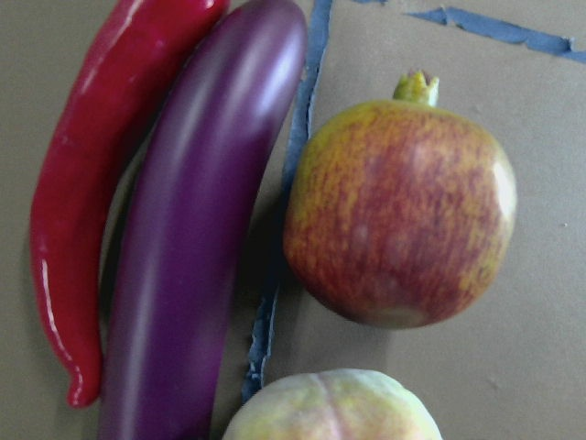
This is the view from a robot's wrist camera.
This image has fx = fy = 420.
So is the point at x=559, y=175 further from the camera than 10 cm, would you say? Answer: yes
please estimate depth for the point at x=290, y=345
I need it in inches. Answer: 7.0
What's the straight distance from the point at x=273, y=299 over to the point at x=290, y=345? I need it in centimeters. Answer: 2.1
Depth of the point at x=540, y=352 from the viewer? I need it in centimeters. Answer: 19.7
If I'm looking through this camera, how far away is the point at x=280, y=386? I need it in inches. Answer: 5.7
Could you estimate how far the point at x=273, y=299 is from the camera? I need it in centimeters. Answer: 17.9
